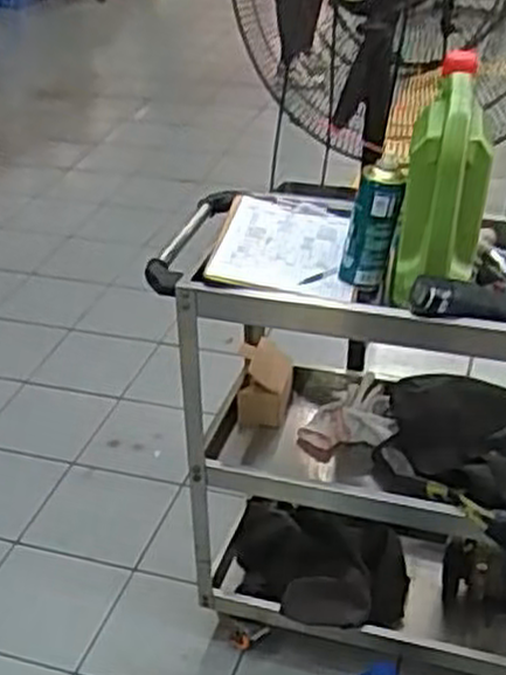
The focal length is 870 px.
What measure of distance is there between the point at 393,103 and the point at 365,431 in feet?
1.983

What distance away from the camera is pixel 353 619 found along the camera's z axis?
157.2 cm

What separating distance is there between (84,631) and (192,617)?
0.240 m

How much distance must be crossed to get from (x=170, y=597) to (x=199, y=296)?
0.821m

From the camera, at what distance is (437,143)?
1203 mm

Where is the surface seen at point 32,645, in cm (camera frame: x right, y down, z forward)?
(-47.6, 65.6, 176.0)

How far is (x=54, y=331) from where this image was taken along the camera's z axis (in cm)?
289.7

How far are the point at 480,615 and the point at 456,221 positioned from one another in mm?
892

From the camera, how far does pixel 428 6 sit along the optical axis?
1535mm

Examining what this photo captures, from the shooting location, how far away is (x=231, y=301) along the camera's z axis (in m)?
1.297

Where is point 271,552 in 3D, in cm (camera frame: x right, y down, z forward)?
(4.0, 44.6, 176.2)

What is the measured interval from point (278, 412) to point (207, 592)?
1.244 ft

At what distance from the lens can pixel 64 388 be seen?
2623 mm

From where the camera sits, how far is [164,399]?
8.240 ft

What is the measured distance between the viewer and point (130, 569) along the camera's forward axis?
1919 mm

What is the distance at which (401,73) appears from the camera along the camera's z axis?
65.67 inches

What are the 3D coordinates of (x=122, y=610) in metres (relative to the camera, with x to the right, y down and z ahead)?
(-0.289, 0.599, 1.836)
